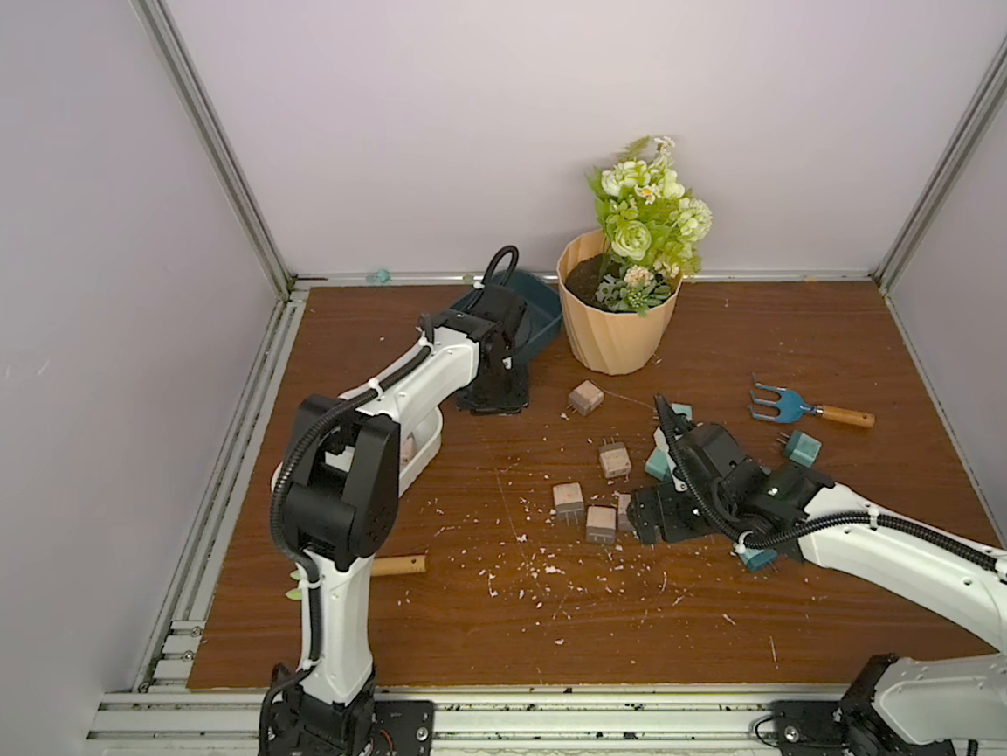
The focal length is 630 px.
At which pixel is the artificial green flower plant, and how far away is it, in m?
(654, 227), 0.919 m
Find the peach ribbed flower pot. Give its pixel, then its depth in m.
(610, 341), 0.991 m
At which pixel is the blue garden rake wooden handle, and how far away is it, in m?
(792, 406), 1.047 m
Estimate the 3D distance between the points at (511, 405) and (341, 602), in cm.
36.1
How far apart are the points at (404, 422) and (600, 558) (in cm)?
43.8
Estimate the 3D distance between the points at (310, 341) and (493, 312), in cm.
52.3
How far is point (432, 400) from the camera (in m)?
0.636
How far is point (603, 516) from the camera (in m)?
0.899
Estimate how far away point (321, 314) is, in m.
1.198
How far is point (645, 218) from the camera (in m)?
0.918
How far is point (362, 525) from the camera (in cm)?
53.1
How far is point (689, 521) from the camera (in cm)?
73.3
